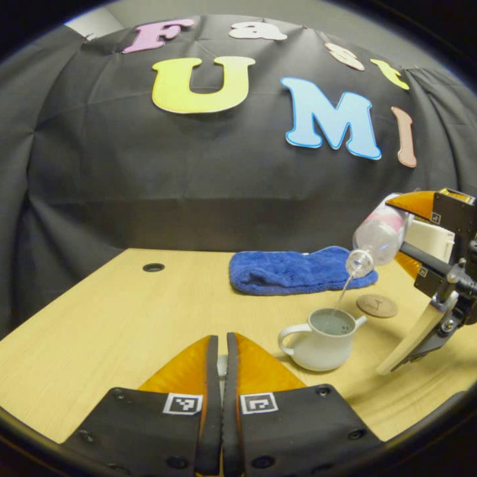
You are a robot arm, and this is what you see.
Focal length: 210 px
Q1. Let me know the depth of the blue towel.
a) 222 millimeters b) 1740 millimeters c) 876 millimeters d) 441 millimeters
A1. d

